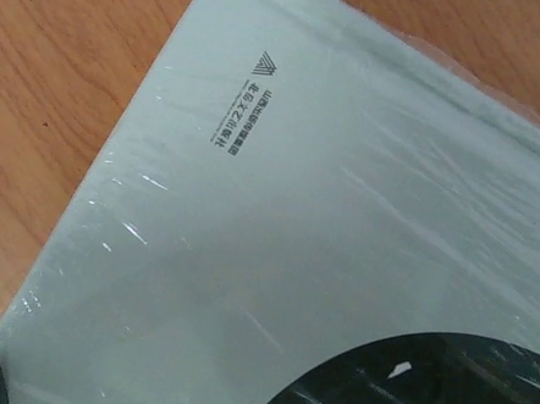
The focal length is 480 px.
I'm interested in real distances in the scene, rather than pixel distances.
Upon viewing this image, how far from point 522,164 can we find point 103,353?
9.5 cm

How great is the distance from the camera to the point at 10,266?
0.109m

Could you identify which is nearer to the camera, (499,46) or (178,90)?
(178,90)

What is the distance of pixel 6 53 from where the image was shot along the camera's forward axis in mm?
108

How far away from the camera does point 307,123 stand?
99mm

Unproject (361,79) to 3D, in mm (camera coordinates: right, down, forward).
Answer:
(18, -25, 100)

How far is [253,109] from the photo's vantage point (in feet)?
0.321

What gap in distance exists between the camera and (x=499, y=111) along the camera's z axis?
10.4 centimetres

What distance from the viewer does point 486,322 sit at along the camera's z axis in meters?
0.103

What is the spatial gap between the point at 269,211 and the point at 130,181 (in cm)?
2.9

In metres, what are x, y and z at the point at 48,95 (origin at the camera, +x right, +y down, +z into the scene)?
(-0.053, -0.026, 0.110)

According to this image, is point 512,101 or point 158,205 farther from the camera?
point 512,101

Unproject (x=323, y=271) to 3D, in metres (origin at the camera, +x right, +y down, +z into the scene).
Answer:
(0.011, 0.014, 0.099)

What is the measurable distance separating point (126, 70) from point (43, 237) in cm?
4.5

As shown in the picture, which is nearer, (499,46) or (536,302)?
(536,302)

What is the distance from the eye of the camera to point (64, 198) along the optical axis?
0.111m

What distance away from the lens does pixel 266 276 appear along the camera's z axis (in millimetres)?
98

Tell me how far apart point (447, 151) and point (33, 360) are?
0.314 ft

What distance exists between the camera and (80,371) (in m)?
0.094

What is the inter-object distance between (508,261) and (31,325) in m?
0.100
